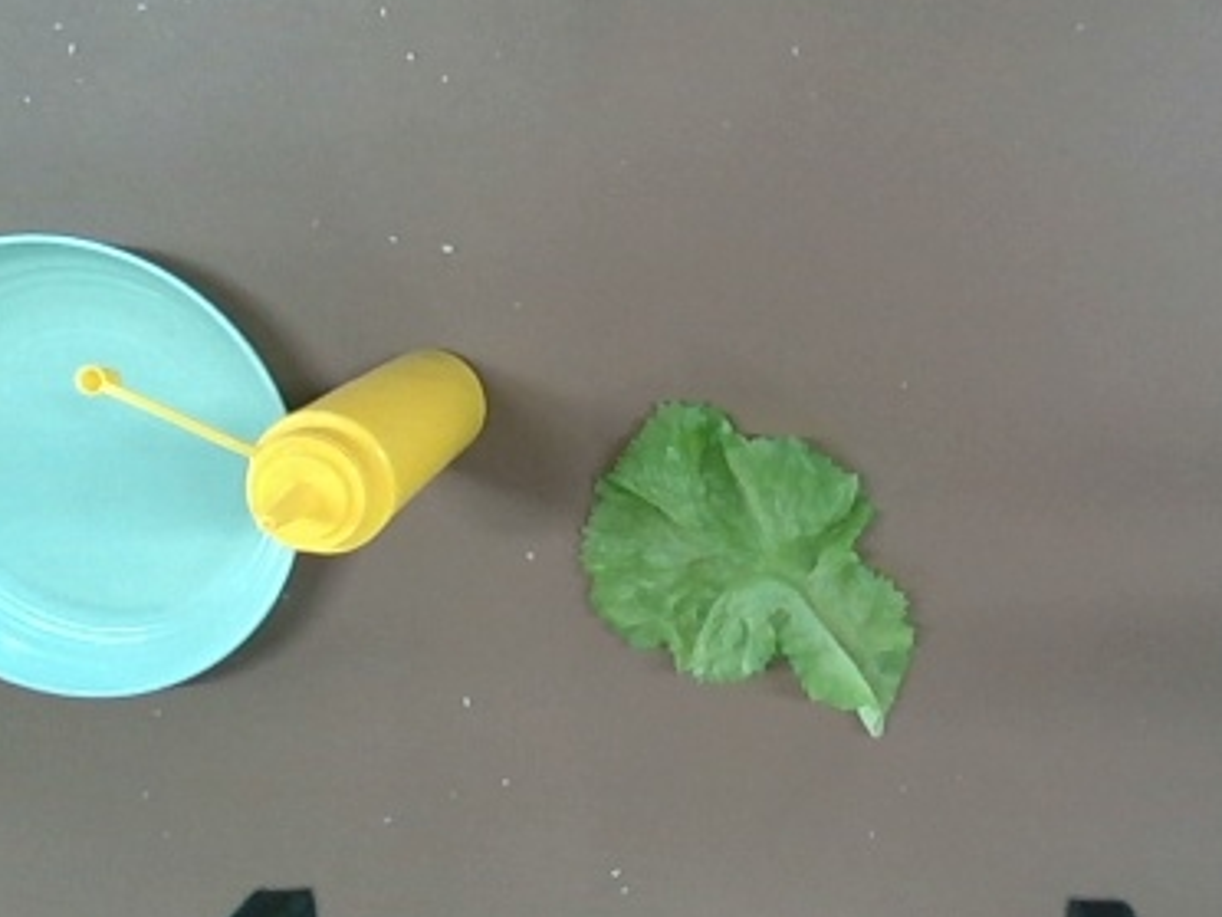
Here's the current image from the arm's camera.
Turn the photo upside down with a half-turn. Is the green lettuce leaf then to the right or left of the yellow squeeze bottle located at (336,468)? Left.
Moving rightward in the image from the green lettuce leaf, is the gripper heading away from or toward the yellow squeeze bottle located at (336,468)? Away from.
